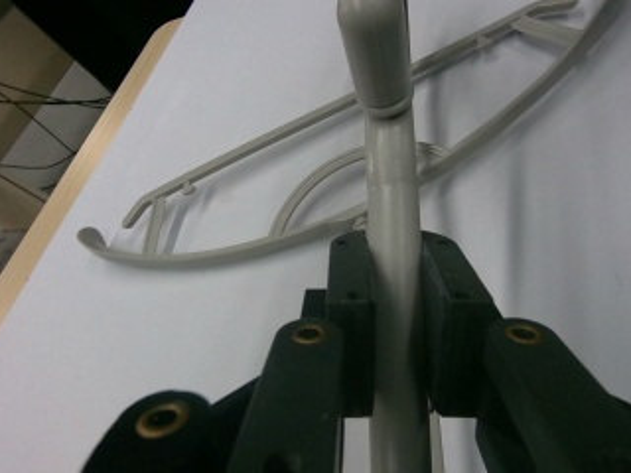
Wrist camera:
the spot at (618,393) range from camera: 15.7 cm
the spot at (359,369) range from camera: 7.9 cm
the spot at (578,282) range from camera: 18.3 cm
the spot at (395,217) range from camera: 10.5 cm
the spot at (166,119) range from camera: 43.4 cm
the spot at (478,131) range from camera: 23.7 cm
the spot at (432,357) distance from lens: 8.2 cm
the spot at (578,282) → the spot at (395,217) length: 12.9 cm
